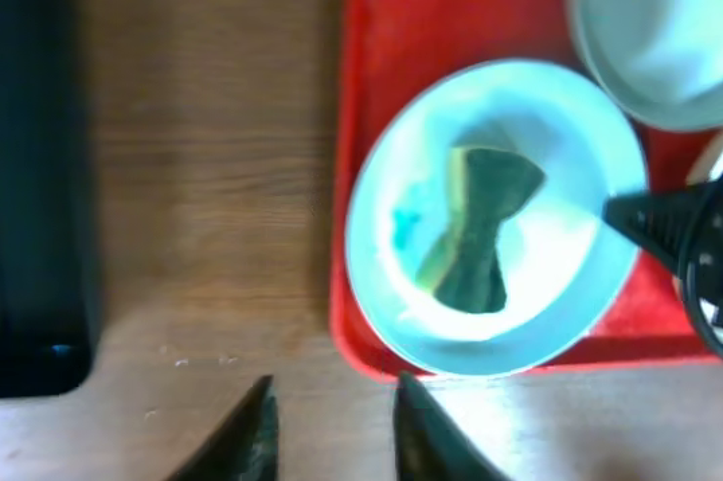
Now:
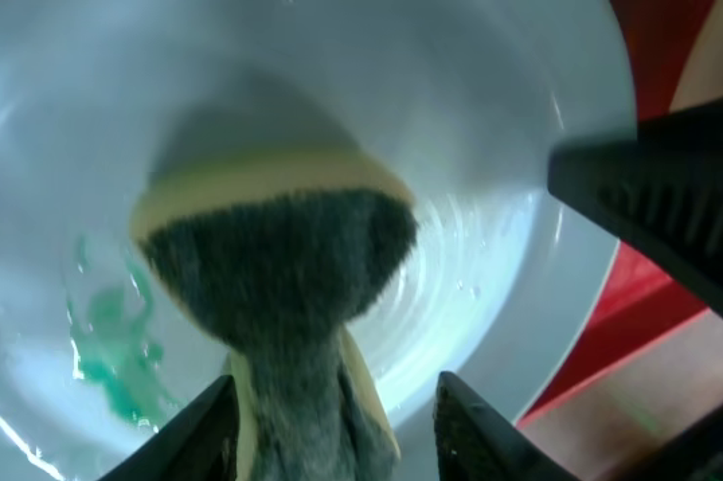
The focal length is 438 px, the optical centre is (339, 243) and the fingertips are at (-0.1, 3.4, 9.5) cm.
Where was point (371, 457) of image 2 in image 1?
[502, 289]
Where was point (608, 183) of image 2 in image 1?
[632, 215]
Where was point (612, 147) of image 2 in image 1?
[636, 198]
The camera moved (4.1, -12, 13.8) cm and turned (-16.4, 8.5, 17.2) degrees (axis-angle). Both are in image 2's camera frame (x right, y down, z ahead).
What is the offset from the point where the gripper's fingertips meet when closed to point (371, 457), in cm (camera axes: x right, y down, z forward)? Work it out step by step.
Match in image 1: (502, 289)
Lens distortion: small
Without the rotation = (502, 289) rotated by (16.4, -8.5, -17.2) degrees = (423, 125)
Parallax in y = 125 - 457 = -332 px
Pixels from centre = 125 - 243 = -118 px
Depth = (focal length · move down - pixels from centre · move ahead) / parallax = (438 · (-12) - (-118) · 13.8) / (-332) = (-5256 - (-1628.4)) / (-332) = -3627.6 / (-332) = 10.9 cm
Right of the camera = (x - centre x) · depth / focal length = (371 - 339) · 10.9 / 438 = 0.8 cm
Down from the camera = (y - centre y) · depth / focal length = (457 - 243) · 10.9 / 438 = 5.3 cm
From the fingertips = (right, down, depth) - fingertips = (0.8, 5.3, 10.9) - (-0.1, 3.4, 9.5) = (0.9, 1.9, 1.4) cm
Between the fingers? no
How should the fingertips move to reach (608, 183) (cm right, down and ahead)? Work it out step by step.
Match in image 1: (632, 215)
Lens distortion: small
Without the rotation = (632, 215) rotated by (16.4, -8.5, -17.2) degrees = (527, 14)
Parallax in y = 14 - 183 = -169 px
Pixels from centre = 14 - 243 = -229 px
Depth = (focal length · move down - pixels from centre · move ahead) / parallax = (438 · (-12) - (-229) · 13.8) / (-169) = (-5256 - (-3160.2)) / (-169) = -2095.8 / (-169) = 12.4 cm
Right of the camera = (x - centre x) · depth / focal length = (608 - 339) · 12.4 / 438 = 7.6 cm
Down from the camera = (y - centre y) · depth / focal length = (183 - 243) · 12.4 / 438 = -1.7 cm
From the fingertips = (right, down, depth) - fingertips = (7.6, -1.7, 12.4) - (-0.1, 3.4, 9.5) = (7.7, -5.1, 2.9) cm
Between the fingers? no
